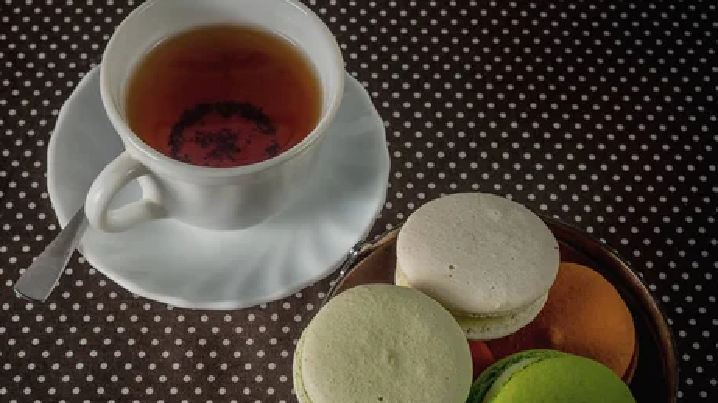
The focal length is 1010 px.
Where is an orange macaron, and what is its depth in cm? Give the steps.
Position in the image: (580, 322)
Edges: (488, 341), (633, 319)
Span in pixels = √((633 − 488)² + (341 − 319)²) = 147 px
Physical span ≈ 5.2 cm
Depth = focal length × physical span ÷ span in pixels = 1010 × 5.2 ÷ 147 = 35.7 cm
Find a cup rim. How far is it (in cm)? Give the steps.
Position in the image: (234, 171)
Edges: (112, 122), (343, 69)
Span in pixels = √((343 − 112)² + (122 − 69)²) = 237 px
Physical span ≈ 8.3 cm
Depth = focal length × physical span ÷ span in pixels = 1010 × 8.3 ÷ 237 = 35.4 cm
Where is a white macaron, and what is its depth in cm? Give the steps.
Position in the image: (478, 260)
Edges: (404, 226), (547, 293)
Span in pixels = √((547 − 404)² + (293 − 226)²) = 158 px
Physical span ≈ 5.5 cm
Depth = focal length × physical span ÷ span in pixels = 1010 × 5.5 ÷ 158 = 35.2 cm
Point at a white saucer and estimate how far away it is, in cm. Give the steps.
Position in the image: (225, 252)
Edges: (56, 212), (377, 212)
Span in pixels = 377 − 56 = 321 px
Physical span ≈ 13.0 cm
Depth = focal length × physical span ÷ span in pixels = 1010 × 13.0 ÷ 321 = 40.9 cm
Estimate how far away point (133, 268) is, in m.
0.40
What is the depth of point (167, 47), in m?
0.41
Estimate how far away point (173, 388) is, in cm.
41.9
